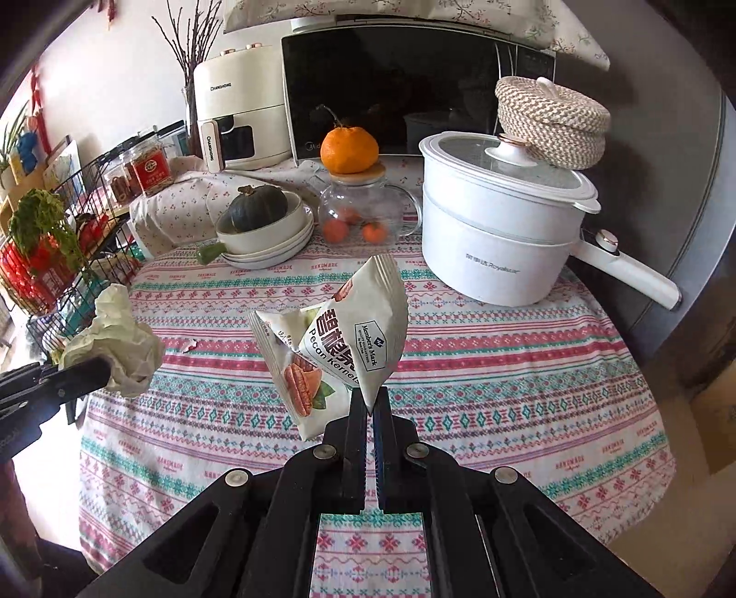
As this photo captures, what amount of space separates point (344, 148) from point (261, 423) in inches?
13.62

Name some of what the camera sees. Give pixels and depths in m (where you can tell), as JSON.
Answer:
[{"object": "wire rack", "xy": [57, 263]}, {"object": "white pecan kernel snack packet", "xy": [341, 350], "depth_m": 0.113}]

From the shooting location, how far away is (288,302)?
376 mm

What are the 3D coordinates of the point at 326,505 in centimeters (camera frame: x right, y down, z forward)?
(-1.2, 5.0, 6.6)

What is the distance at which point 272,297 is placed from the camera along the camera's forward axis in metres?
0.384

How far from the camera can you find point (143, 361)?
12.7 cm

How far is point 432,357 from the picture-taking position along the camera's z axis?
31.2cm

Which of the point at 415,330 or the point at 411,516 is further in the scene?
the point at 415,330

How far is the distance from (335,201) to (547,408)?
0.395 meters

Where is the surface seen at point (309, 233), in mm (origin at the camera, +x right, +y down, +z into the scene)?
(-96, -145, 434)

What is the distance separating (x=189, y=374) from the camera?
0.300m

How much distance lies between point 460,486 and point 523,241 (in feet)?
0.894

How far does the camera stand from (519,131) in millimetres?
257

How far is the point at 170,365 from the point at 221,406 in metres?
0.111

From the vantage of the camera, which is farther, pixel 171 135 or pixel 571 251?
pixel 171 135

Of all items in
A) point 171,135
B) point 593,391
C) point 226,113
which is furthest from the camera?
point 171,135

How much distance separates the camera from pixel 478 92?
31.8 cm

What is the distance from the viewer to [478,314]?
0.348m
